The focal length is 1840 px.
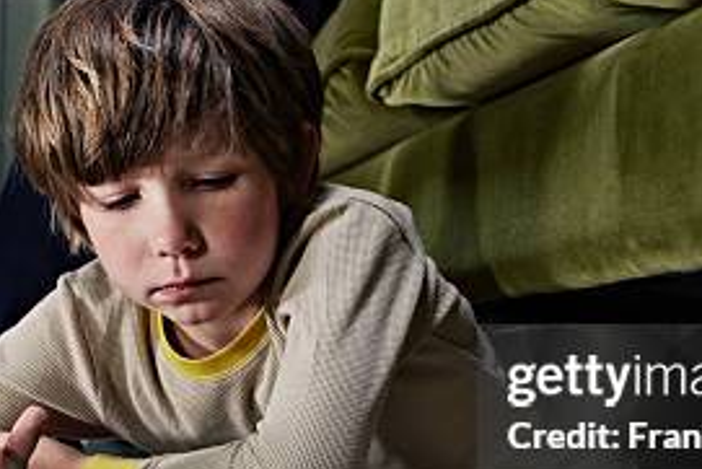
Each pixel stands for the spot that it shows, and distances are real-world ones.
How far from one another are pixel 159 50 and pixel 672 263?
10.3 inches

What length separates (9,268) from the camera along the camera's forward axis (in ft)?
4.07

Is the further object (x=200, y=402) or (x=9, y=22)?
(x=9, y=22)

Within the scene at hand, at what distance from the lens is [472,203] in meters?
1.09

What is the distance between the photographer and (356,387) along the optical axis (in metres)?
0.82

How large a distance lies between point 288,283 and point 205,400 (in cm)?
8

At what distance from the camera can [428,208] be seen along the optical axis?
1.16 meters

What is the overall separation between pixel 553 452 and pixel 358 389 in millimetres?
175

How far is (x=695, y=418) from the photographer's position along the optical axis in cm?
99

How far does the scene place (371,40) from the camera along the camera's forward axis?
46.8 inches

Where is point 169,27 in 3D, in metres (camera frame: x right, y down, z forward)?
(-0.09, -0.10, 0.88)

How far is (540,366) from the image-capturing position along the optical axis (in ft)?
3.43

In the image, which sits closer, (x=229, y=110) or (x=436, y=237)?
(x=229, y=110)

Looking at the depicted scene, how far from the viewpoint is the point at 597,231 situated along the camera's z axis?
930 millimetres

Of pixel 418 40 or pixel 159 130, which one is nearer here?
pixel 159 130

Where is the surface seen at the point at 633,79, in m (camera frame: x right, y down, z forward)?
(0.14, -0.08, 0.89)

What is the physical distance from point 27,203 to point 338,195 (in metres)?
0.39

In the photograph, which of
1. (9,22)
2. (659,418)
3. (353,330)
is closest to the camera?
(353,330)

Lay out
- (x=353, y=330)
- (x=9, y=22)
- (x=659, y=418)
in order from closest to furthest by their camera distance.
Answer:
(x=353, y=330) < (x=659, y=418) < (x=9, y=22)

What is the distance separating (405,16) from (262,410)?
296 mm

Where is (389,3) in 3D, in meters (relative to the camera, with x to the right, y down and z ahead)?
(0.02, -0.14, 1.13)

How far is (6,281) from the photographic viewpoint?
1237mm

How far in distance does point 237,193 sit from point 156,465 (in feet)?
0.44
